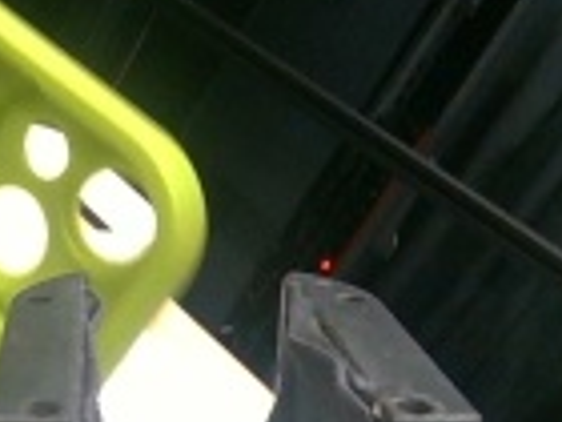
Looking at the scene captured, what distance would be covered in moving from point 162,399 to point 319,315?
1.287ft

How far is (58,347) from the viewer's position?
3.11 inches

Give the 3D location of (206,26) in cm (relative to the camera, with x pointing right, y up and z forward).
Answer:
(-12.3, 29.0, 141.5)

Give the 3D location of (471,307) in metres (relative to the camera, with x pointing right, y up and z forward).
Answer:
(0.427, -0.228, 2.126)

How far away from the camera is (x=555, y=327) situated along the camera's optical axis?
205.2 cm

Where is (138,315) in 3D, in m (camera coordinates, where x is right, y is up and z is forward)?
(-0.020, -0.015, 0.120)

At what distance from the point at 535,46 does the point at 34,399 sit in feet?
7.04

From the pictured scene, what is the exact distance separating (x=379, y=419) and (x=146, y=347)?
0.45 m

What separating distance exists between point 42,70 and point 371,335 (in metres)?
0.07

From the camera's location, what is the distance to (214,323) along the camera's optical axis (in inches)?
67.07

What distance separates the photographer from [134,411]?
44.4 centimetres

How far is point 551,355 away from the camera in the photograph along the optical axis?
2.06 m

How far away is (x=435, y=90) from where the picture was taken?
177.9 cm

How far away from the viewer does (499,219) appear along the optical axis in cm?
120.2

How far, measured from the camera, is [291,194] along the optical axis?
5.339 ft

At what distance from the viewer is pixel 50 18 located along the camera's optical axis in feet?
4.74

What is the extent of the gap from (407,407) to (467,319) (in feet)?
6.91

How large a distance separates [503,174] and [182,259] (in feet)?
6.81
